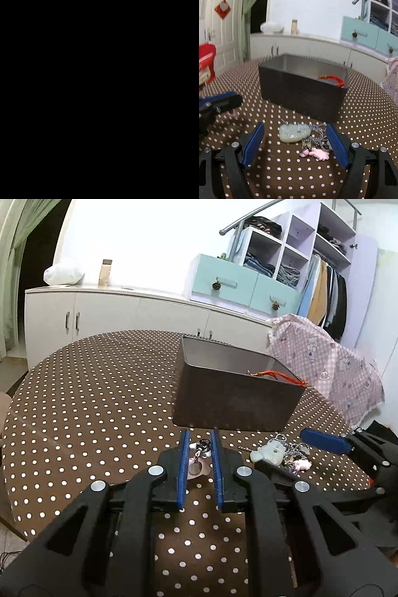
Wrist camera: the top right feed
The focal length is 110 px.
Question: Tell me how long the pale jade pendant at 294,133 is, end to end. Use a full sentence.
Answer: From one end to the other, the pale jade pendant at 294,133 is roughly 41 mm.

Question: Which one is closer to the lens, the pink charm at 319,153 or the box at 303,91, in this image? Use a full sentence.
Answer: The nearer to the camera, of the pink charm at 319,153 and the box at 303,91, is the pink charm.

